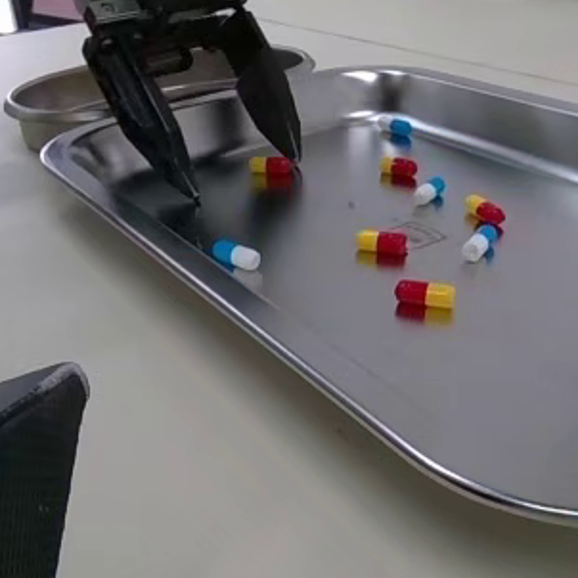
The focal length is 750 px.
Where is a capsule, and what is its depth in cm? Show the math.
Location: (412, 291)
Opposite edges: (396, 291), (453, 297)
Span in pixels = sqrt((453 - 396)^2 + (297 - 291)^2) = 57 px
True span: about 1.8 cm
Depth = focal length * true span / span in pixels = 750 * 1.8 / 57 = 23.7 cm
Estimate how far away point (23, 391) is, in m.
0.086
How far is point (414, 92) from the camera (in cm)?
38.9
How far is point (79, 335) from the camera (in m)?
0.239
